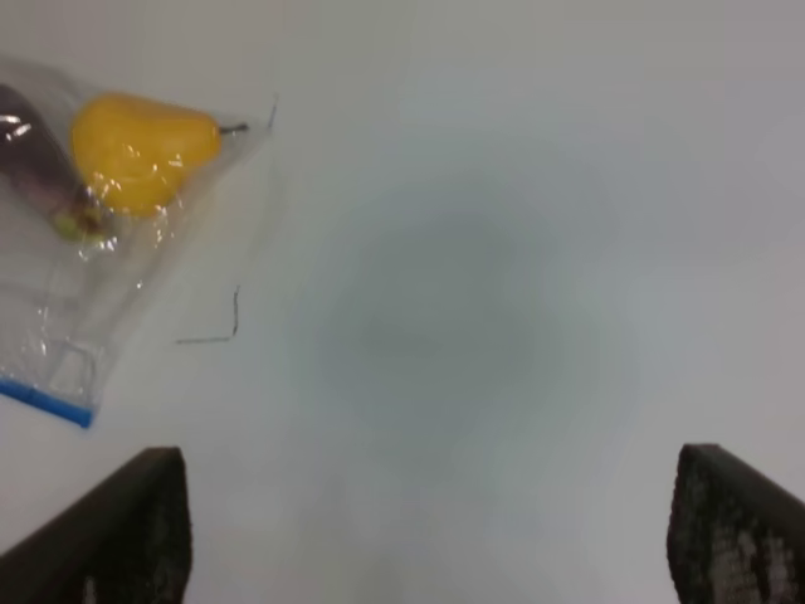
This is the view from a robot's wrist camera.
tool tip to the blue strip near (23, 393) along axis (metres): 0.289
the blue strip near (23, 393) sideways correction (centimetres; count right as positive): -20.8
